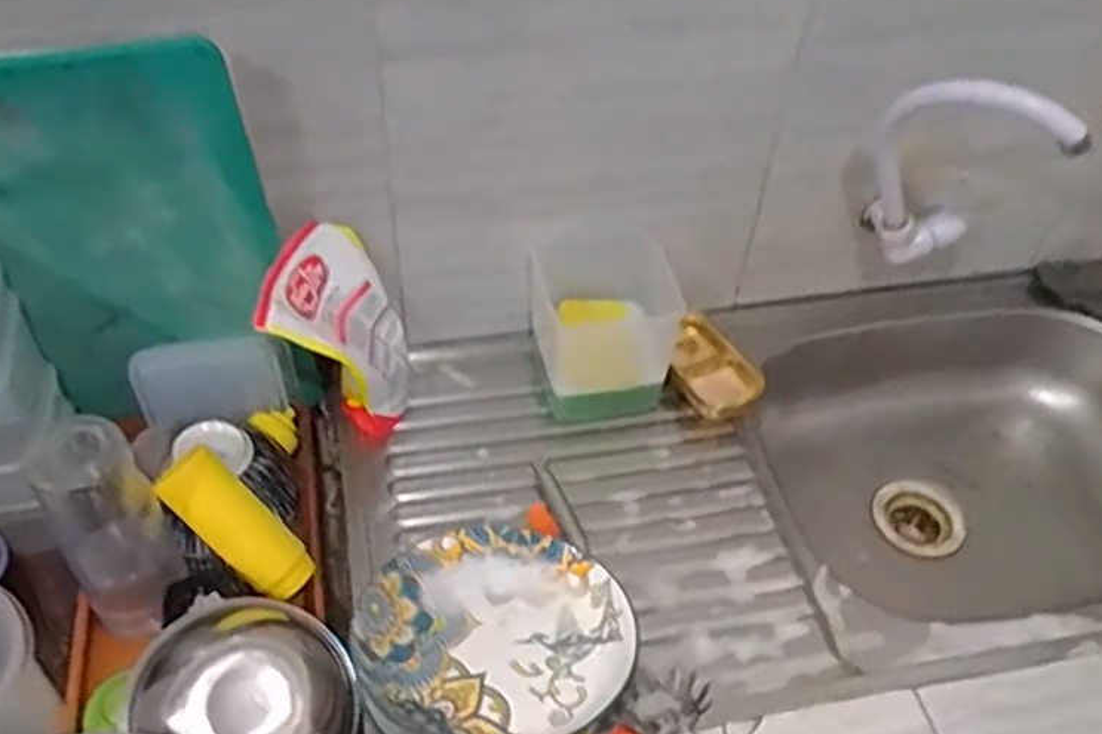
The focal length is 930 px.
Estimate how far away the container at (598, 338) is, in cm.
99.4
